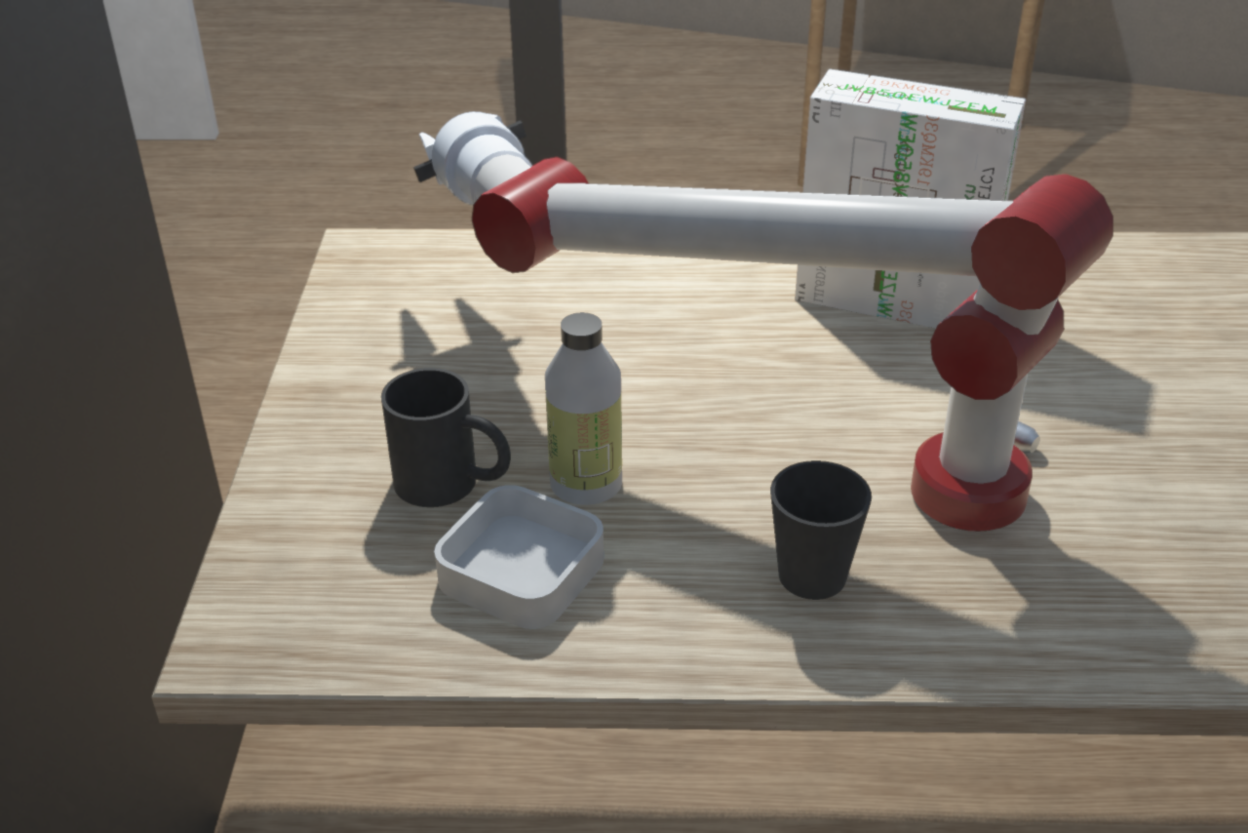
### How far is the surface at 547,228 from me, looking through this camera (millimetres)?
1061 mm

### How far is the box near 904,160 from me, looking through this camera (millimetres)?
1184 mm

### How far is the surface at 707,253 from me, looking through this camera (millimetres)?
1020 mm

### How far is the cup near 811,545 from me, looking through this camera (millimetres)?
958 mm

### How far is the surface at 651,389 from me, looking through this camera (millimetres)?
1198 mm

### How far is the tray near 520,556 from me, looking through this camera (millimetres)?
1032 mm

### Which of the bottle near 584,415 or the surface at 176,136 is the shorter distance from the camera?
The bottle near 584,415

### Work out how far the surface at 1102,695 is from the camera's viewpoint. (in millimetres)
927 mm

